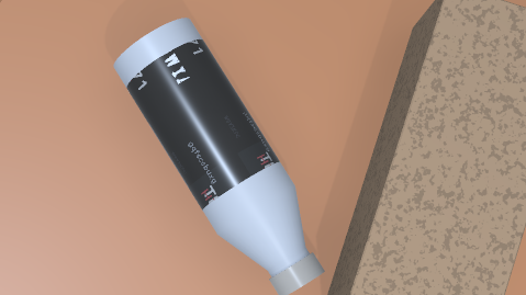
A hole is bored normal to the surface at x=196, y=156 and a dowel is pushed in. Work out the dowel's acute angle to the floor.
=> 55 degrees
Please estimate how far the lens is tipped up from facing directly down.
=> 10 degrees
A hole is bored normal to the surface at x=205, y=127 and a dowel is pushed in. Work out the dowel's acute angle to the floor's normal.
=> 5 degrees
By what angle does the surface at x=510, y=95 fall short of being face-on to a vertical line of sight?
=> 0 degrees
